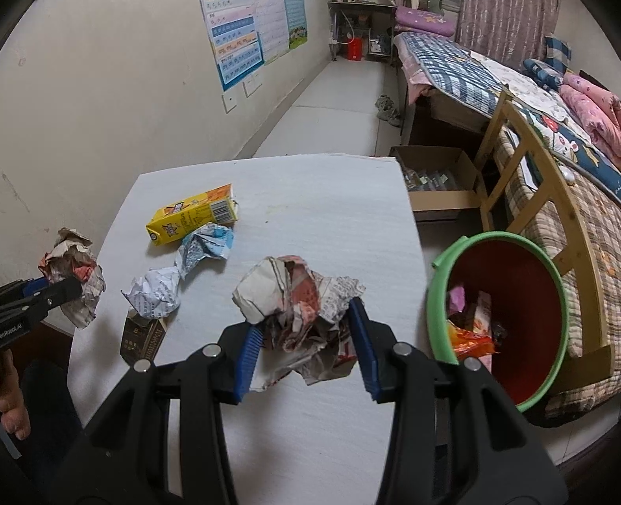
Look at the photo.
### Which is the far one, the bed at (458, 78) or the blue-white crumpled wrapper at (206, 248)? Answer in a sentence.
The bed sits farther back.

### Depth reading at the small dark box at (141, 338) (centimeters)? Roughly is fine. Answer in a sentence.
The camera is 23 cm from the small dark box at (141, 338).

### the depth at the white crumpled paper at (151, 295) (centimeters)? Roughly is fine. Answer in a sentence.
Its depth is about 22 cm.

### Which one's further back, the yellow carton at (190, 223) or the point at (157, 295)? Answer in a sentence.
That would be the yellow carton at (190, 223).

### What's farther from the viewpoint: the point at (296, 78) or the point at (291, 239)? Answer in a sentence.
It would be the point at (296, 78).

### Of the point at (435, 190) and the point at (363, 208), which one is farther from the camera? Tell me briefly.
The point at (435, 190).

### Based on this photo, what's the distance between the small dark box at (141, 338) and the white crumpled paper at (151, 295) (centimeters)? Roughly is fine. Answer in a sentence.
It's about 7 cm.

